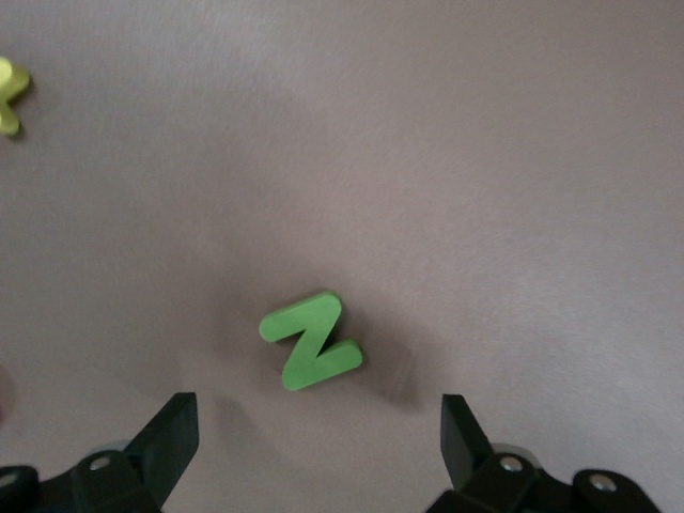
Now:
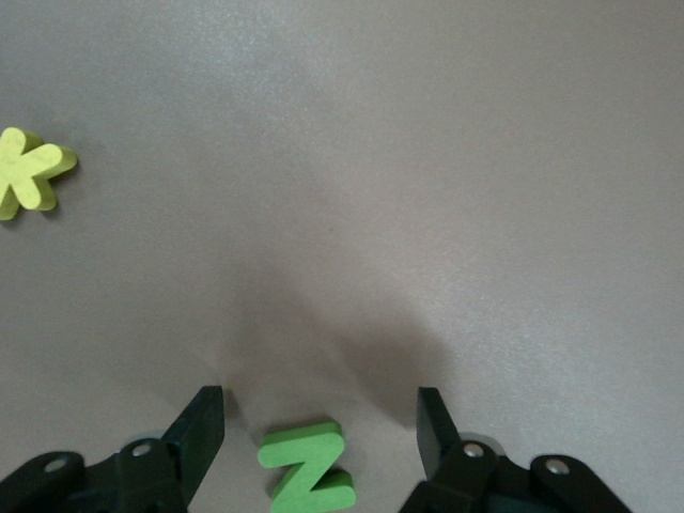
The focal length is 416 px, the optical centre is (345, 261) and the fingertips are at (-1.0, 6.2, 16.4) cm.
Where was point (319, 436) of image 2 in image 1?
[315, 301]
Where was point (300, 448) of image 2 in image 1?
[300, 316]
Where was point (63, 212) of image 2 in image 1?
[28, 132]
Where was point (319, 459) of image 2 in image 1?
[319, 324]
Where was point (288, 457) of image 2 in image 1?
[289, 328]
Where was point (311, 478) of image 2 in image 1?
[315, 343]
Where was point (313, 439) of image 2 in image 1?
[311, 305]
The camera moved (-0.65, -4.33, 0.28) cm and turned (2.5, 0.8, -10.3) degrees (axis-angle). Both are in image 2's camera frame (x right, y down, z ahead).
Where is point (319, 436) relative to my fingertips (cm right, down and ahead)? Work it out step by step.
Match in image 1: (315, 301)
Lens distortion: small
Corrected for the turn = (315, 301) rotated by (-2.5, -0.8, 10.3) degrees = (301, 313)
Shift in y = 313 - 436 = -123 px
Pixels from centre = 313 - 261 = 52 px
Depth = (focal length * move down - pixels from centre * move ahead) / shift = (416 * (-4.33) - 52 * 0.28) / (-123) = (-1801.28 - 14.56) / (-123) = -1815.84 / (-123) = 14.8 cm
Right of the camera = (x - centre x) * depth / focal length = (319 - 345) * 14.8 / 416 = -0.9 cm
Down from the camera = (y - centre y) * depth / focal length = (436 - 261) * 14.8 / 416 = 6.2 cm
From the fingertips = (right, down, depth) - fingertips = (-0.9, 6.2, 14.8) - (-1.0, 6.2, 16.4) = (0.1, 0.0, -1.6) cm
Between the fingers? yes
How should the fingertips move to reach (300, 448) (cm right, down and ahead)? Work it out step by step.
Match in image 1: (300, 316)
Lens distortion: small
Corrected for the turn = (300, 316) rotated by (-2.5, -0.8, 10.3) degrees = (283, 325)
Shift in y = 325 - 448 = -123 px
Pixels from centre = 325 - 261 = 64 px
Depth = (focal length * move down - pixels from centre * move ahead) / shift = (416 * (-4.33) - 64 * 0.28) / (-123) = (-1801.28 - 17.92) / (-123) = -1819.2 / (-123) = 14.8 cm
Right of the camera = (x - centre x) * depth / focal length = (300 - 345) * 14.8 / 416 = -1.6 cm
Down from the camera = (y - centre y) * depth / focal length = (448 - 261) * 14.8 / 416 = 6.7 cm
From the fingertips = (right, down, depth) - fingertips = (-1.6, 6.7, 14.8) - (-1.0, 6.2, 16.4) = (-0.6, 0.5, -1.6) cm
Between the fingers? yes
